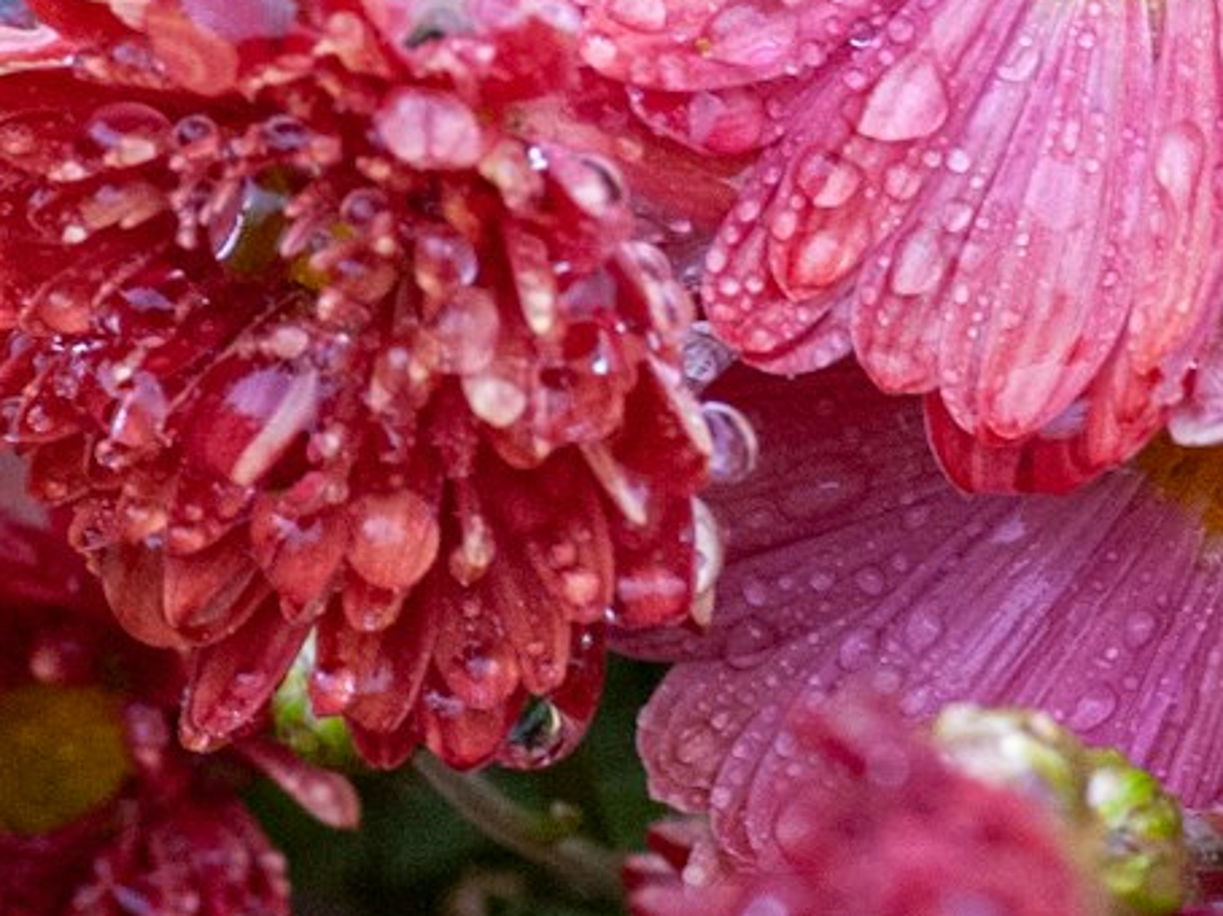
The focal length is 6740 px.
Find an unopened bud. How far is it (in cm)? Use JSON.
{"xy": [1078, 804], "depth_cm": 27.7}
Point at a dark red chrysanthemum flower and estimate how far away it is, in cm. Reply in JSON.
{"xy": [311, 311], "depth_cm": 29.8}
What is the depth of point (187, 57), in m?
0.283
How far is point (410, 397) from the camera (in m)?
0.291
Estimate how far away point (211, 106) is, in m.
0.290
